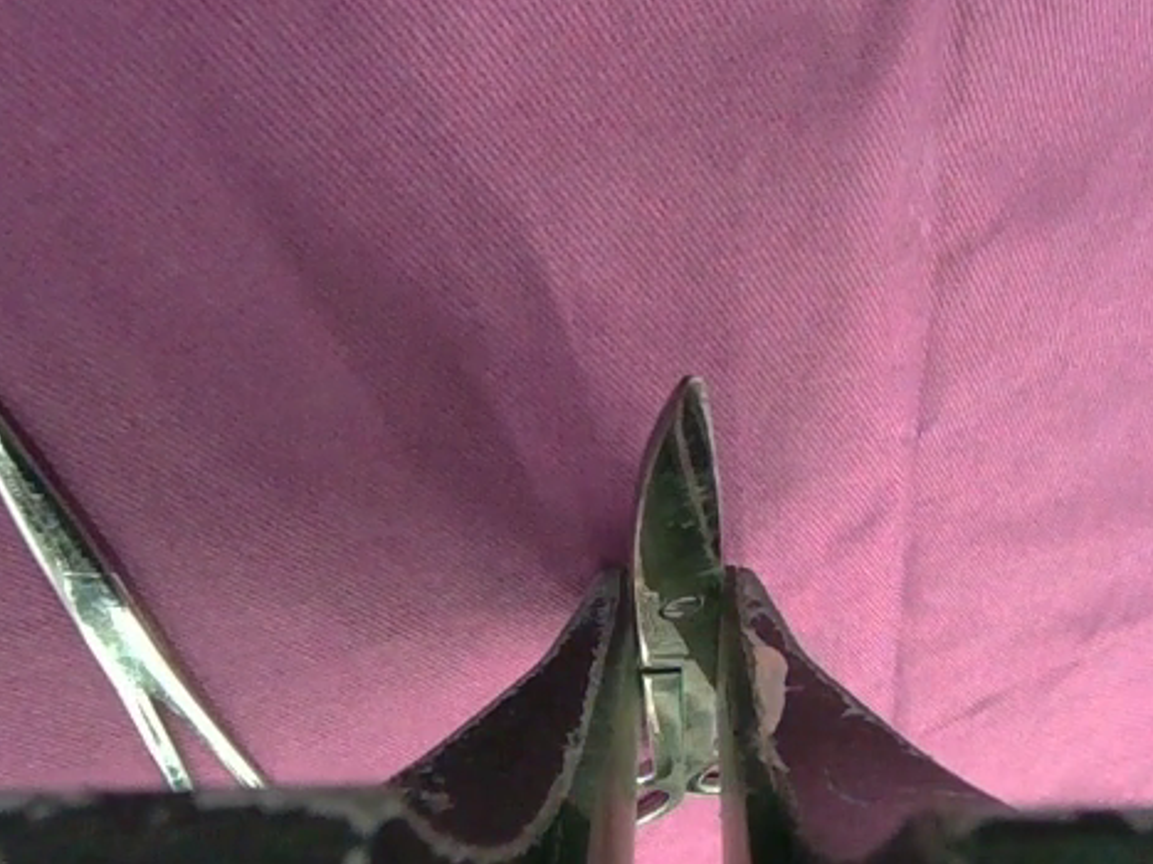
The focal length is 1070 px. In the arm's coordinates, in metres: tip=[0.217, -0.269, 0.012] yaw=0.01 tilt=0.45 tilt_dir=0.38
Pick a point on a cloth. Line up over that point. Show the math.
Cloth: pixel (1114, 181)
Spot straight below the gripper: (671, 581)
Offset right in the picture ≈ 0.061 m
Offset up in the picture ≈ 0.049 m
Picture right, in the arm's axes = (cos(yaw), sin(yaw)) = (cos(0.01), sin(0.01)) = (1.000, 0.010)
Picture up, in the arm's axes = (-sin(yaw), cos(yaw)) = (-0.010, 1.000)
Move = offset right × picture right + offset up × picture up = 0.061 × (1.000, 0.010) + 0.049 × (-0.010, 1.000) = (0.061, 0.050) m
Target = tip + move = (0.217, -0.269) + (0.061, 0.050) = (0.278, -0.219) m
Length of the move = √(0.061² + 0.050²) = 0.079 m
Lined up to begin with (within 0.02 m)? 0.079 ≥ 0.02, so no
